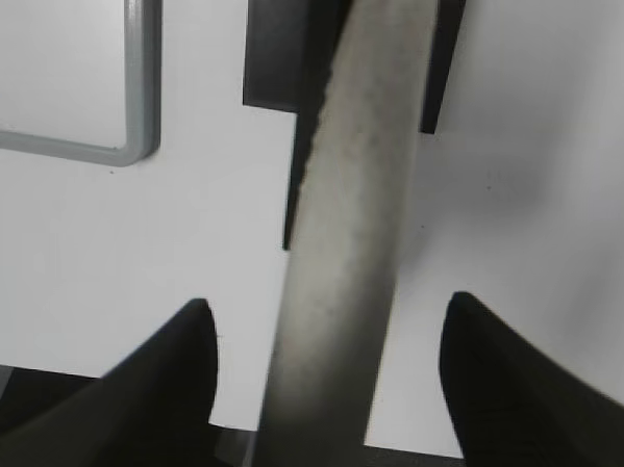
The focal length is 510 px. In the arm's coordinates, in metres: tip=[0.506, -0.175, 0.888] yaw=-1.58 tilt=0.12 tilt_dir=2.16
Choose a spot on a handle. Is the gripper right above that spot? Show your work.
Handle: pixel (353, 188)
Spot straight below the gripper: (330, 337)
Gap right in the picture: about 0.005 m
Gap up in the picture: about 0.050 m
Picture right, in the arm's axes = (cos(yaw), sin(yaw)) = (cos(-1.58), sin(-1.58)) = (-0.009, -1.000)
Picture up, in the arm's axes = (-sin(yaw), cos(yaw)) = (1.000, -0.009)
Move = gap right * picture right + gap up * picture up = 0.005 * (-0.009, -1.000) + 0.050 * (1.000, -0.009) = (0.050, -0.005) m
Goal = tip + move = (0.506, -0.175) + (0.050, -0.005) = (0.556, -0.180) m
Length of the move = sqrt(0.050^2 + (-0.005)^2) = 0.050 m
Lined up (within 0.02 m)? 0.050 >= 0.02, so no
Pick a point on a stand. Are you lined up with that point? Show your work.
Stand: pixel (274, 52)
Spot straight below the gripper: (330, 337)
Gap right in the picture: about -0.029 m
Gap up in the picture: about 0.048 m
Picture right, in the arm's axes = (cos(yaw), sin(yaw)) = (cos(-1.58), sin(-1.58)) = (-0.009, -1.000)
Picture up, in the arm's axes = (-sin(yaw), cos(yaw)) = (1.000, -0.009)
Move = gap right * picture right + gap up * picture up = -0.029 * (-0.009, -1.000) + 0.048 * (1.000, -0.009) = (0.048, 0.029) m
Goal = tip + move = (0.506, -0.175) + (0.048, 0.029) = (0.554, -0.146) m
Length of the move = sqrt(0.048^2 + 0.029^2) = 0.056 m
Lined up (within 0.02 m)? 0.056 >= 0.02, so no
